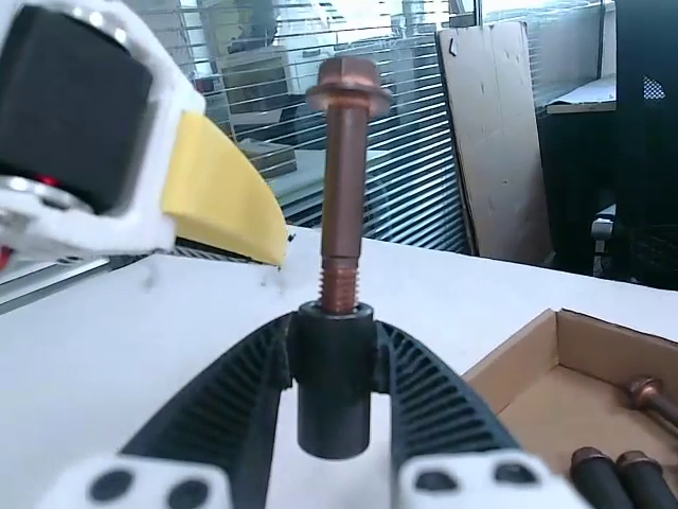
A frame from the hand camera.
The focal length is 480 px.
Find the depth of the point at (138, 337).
It's roughly 17.7 in from the lens.
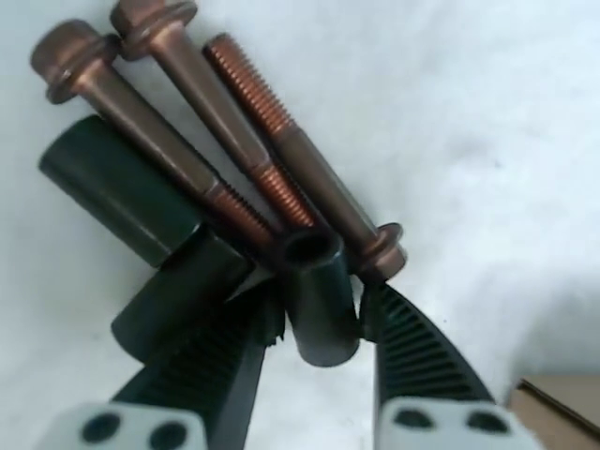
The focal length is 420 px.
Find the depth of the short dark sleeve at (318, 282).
It's roughly 4.0 in from the lens.
